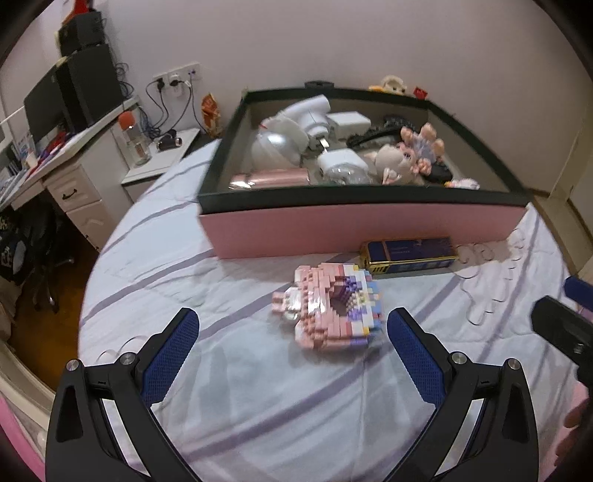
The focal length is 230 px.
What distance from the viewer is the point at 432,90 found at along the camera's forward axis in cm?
83.7

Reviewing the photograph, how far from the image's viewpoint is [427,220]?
0.14 metres

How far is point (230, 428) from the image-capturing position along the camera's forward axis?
91mm

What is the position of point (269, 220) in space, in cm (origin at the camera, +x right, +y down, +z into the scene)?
(-1.3, -1.4, 13.6)

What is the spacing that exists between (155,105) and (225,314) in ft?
3.99

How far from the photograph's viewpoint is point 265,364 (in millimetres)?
116

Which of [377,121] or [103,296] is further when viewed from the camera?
[377,121]

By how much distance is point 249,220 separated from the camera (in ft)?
0.45

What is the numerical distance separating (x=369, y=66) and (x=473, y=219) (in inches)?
42.08

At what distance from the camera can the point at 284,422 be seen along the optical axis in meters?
0.10

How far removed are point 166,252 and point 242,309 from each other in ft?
0.28

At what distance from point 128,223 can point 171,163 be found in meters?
0.75

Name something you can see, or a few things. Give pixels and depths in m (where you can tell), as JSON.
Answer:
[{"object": "pink box", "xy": [356, 230], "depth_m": 0.145}, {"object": "pink brick-built toy", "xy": [330, 308]}]

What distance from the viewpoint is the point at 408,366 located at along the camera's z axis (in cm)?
8.0

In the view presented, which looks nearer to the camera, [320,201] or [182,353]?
[182,353]

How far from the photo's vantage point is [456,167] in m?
0.23

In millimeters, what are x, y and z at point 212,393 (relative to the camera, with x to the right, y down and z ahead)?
(-44, 85, 104)

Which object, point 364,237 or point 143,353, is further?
point 364,237
